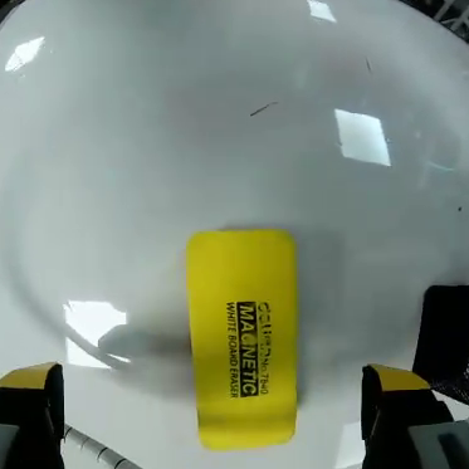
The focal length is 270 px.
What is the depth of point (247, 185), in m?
0.15
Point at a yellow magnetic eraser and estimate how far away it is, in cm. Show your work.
Pixel: (240, 270)
Opposite edges: (191, 340), (296, 340)
Span in pixels = 296 - 191 = 105 px
Physical span ~ 4.7 cm
Depth = focal length * physical span / span in pixels = 270 * 4.7 / 105 = 12.1 cm
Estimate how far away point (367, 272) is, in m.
0.14
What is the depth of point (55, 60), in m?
0.16
